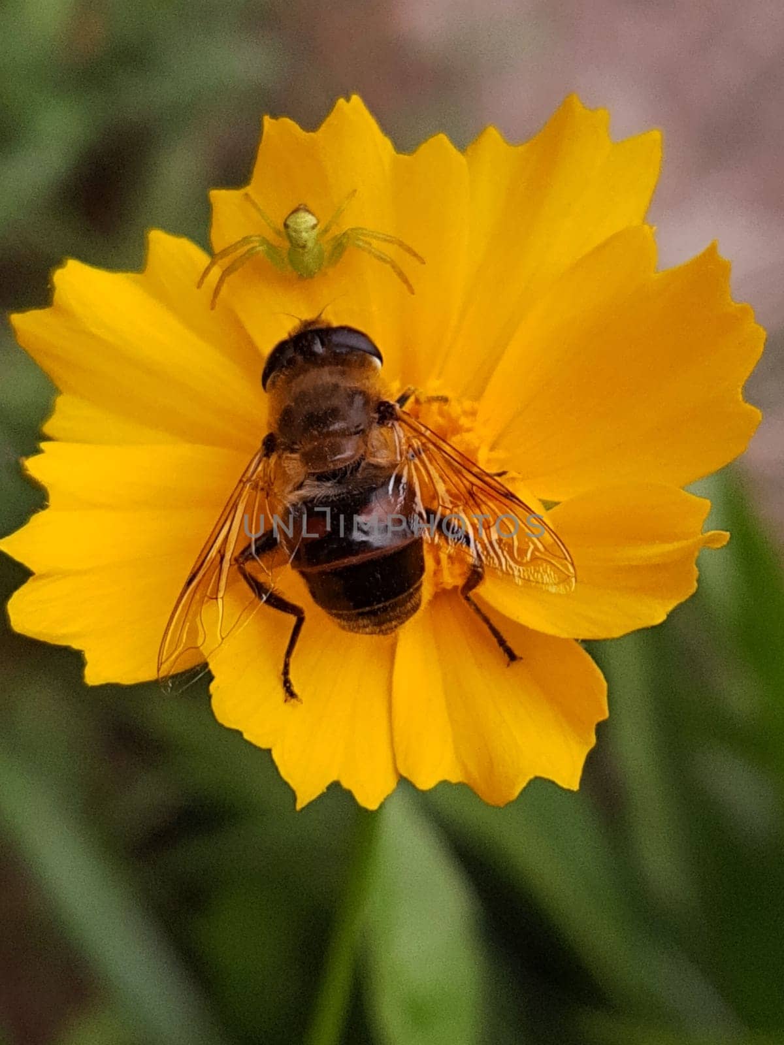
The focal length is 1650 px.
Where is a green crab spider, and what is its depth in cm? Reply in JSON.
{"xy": [306, 245], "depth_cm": 7.3}
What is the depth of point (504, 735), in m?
0.07
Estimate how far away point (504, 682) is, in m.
0.07
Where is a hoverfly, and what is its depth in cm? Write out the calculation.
Position in the image: (353, 508)
Edges: (202, 548), (496, 477)
Size in the image = sqrt((496 - 202)^2 + (548 - 477)^2) = 302 px
Actual size ≈ 1.4 cm
Depth = focal length * actual size / size in the image = 1650 * 1.4 / 302 = 7.6 cm
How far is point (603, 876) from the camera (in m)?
0.10
